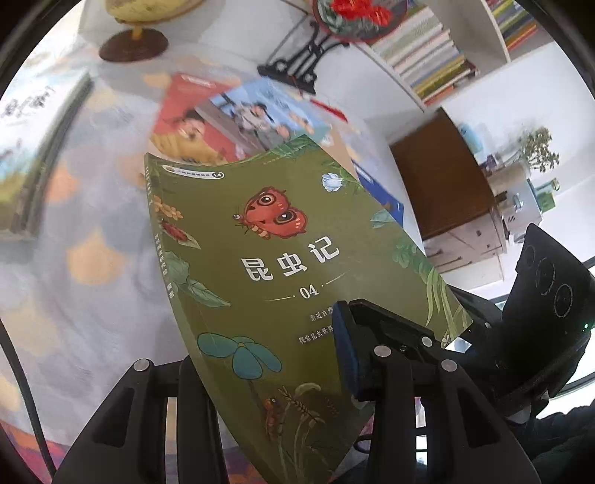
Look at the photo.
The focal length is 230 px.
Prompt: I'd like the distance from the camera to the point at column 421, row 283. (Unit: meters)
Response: I'd say 0.134 m.

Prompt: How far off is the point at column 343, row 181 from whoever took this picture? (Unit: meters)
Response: Looks like 0.184 m.

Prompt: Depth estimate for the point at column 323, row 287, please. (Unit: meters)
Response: It's about 0.138 m away.

